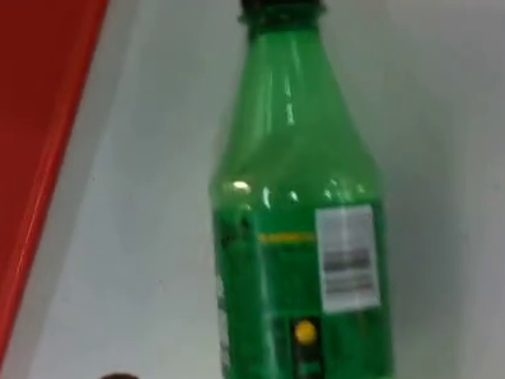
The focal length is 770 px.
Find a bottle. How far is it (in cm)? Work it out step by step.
Pixel: (297, 196)
Edge pixels: (216, 237), (383, 226)
Size in the image = √((383 − 216)² + (237 − 226)²) = 167 px
Physical size ≈ 5.6 cm
Depth = focal length × physical size ÷ size in the image = 770 × 5.6 ÷ 167 = 25.8 cm
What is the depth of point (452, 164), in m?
0.303
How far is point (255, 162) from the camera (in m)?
0.262
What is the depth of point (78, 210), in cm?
31.6
